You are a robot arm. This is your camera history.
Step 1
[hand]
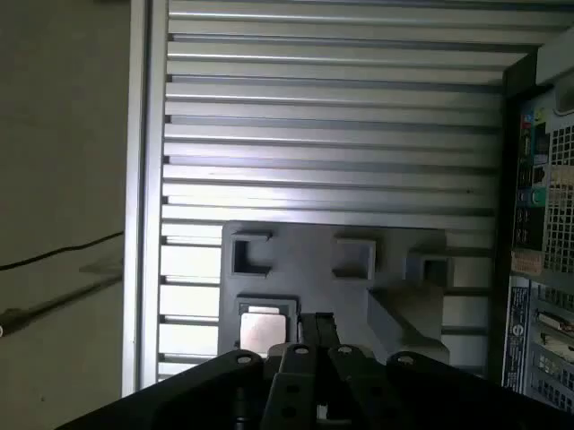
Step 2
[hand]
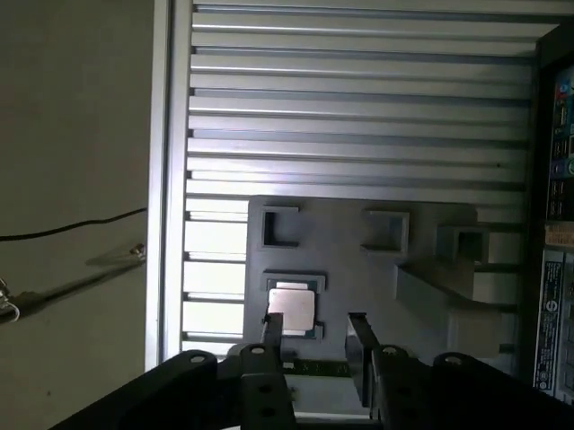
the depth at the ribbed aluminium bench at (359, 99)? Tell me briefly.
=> 338 millimeters or so.
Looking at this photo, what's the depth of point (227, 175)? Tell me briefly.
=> 343 millimeters.
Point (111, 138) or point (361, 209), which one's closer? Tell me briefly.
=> Pretty sure it's point (361, 209).
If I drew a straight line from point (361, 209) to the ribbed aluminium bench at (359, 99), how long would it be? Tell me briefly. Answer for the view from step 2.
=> Close to 105 millimeters.
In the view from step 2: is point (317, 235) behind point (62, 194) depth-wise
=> no
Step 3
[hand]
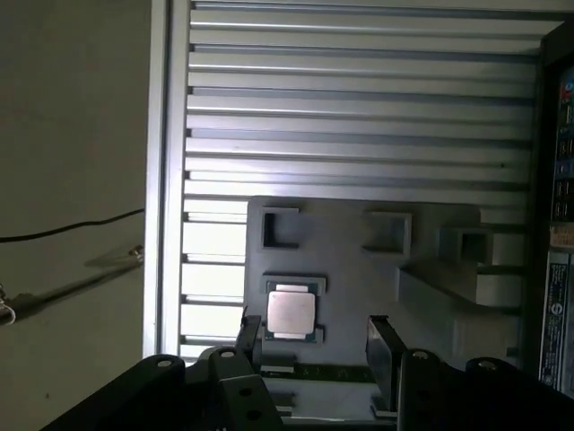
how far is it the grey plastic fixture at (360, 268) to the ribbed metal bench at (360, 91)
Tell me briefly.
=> Straight line: 166 millimeters.
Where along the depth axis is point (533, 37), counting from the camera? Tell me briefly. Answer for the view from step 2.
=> I'd say 331 millimeters.
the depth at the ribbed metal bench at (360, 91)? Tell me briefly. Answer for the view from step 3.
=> Maybe 330 millimeters.
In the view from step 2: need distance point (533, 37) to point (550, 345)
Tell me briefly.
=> Approximately 288 millimeters.
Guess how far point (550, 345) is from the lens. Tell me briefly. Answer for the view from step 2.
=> Depth: 319 millimeters.
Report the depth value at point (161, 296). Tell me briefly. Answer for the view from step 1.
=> Depth: 354 millimeters.
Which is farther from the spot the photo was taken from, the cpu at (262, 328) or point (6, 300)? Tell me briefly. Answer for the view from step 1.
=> That would be point (6, 300).
